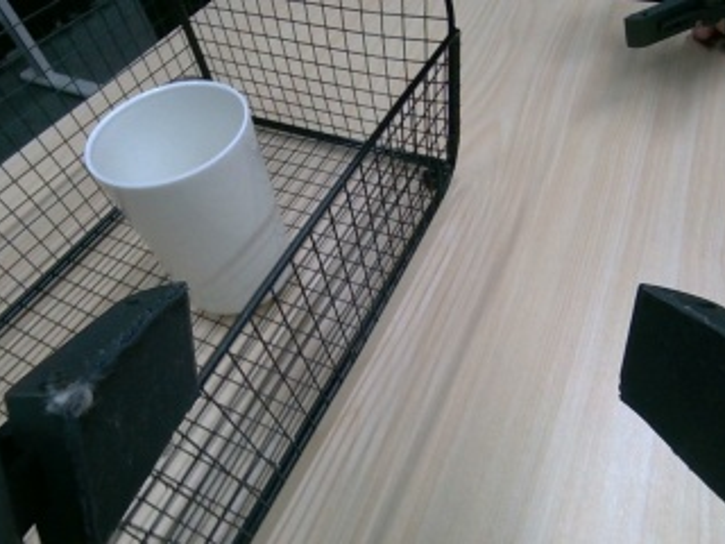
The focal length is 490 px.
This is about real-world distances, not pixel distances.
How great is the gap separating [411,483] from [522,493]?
0.157ft

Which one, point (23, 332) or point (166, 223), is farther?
point (23, 332)

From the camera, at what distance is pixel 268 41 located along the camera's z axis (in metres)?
0.482

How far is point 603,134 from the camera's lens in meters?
0.343

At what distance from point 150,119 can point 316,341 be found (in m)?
0.140

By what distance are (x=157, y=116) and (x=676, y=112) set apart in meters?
0.344

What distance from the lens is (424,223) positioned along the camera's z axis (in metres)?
0.304

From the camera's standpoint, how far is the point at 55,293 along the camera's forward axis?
0.313 meters

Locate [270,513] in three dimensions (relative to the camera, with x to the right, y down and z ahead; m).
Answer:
(-0.041, 0.108, 0.219)

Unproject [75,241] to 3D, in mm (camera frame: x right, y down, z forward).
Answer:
(-199, -21, 342)

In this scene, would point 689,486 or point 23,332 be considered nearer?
point 689,486

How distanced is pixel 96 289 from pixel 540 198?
28.9 centimetres

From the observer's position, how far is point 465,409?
23.7 centimetres

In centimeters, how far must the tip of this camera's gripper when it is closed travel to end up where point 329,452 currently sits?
14.5

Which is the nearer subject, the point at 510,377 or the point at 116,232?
the point at 510,377

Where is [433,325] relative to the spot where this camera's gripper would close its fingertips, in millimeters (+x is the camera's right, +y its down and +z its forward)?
(29, 21, 154)

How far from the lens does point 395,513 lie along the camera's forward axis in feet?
0.698

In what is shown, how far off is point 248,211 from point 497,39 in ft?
1.068

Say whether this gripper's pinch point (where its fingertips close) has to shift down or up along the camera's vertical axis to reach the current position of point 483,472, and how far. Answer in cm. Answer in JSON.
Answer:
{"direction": "down", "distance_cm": 8.2}

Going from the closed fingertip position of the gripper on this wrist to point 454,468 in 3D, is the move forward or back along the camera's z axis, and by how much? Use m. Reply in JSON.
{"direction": "forward", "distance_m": 0.108}

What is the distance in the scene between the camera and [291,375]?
258 mm

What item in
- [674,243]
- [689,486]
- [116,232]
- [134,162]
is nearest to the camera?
[689,486]

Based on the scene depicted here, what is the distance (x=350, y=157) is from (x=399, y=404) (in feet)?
0.625

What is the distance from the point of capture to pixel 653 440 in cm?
21.7

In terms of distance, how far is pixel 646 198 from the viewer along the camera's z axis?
11.94 inches

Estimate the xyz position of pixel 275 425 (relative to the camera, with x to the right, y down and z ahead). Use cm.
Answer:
(-4.3, 7.6, 24.3)

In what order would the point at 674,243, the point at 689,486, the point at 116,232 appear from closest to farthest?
the point at 689,486 < the point at 674,243 < the point at 116,232
